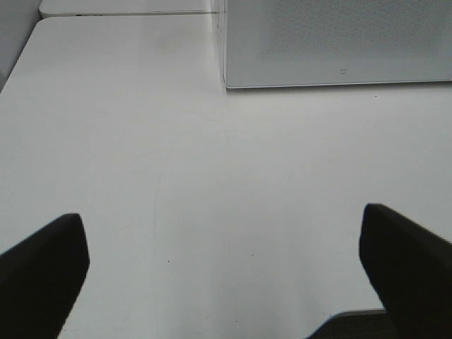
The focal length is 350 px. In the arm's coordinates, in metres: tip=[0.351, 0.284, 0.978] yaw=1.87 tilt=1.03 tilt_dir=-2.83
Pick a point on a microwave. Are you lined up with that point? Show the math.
Microwave: at (277, 42)
Going straight down, the gripper lands: below the image
Error right in the image ≈ 0.075 m
Error up in the image ≈ 0.378 m
Image right, in the arm's axes = (cos(yaw), sin(yaw)) = (cos(1.87), sin(1.87)) = (-0.295, 0.956)
Image up, in the arm's axes = (-sin(yaw), cos(yaw)) = (-0.956, -0.295)
Move = error right * image right + error up * image up = 0.075 * (-0.295, 0.956) + 0.378 * (-0.956, -0.295) = (-0.383, -0.040) m
New position = tip + move = (0.351, 0.284) + (-0.383, -0.040) = (-0.032, 0.244) m
Distance to move = sqrt((-0.383)^2 + (-0.040)^2) = 0.385 m
Lined up (within 0.02 m)? 0.385 >= 0.02, so no
